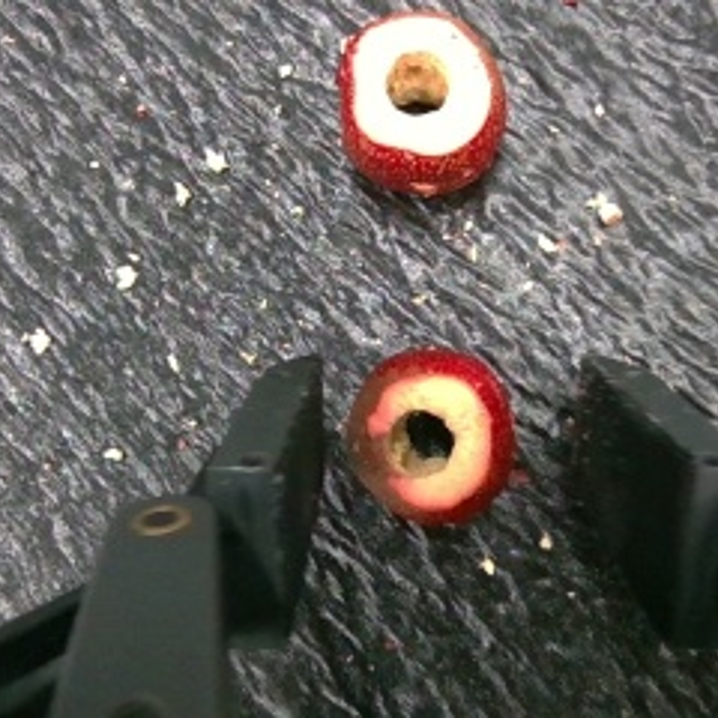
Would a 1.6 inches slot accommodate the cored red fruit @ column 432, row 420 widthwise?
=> yes
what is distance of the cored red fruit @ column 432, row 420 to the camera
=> approximately 4.2 inches
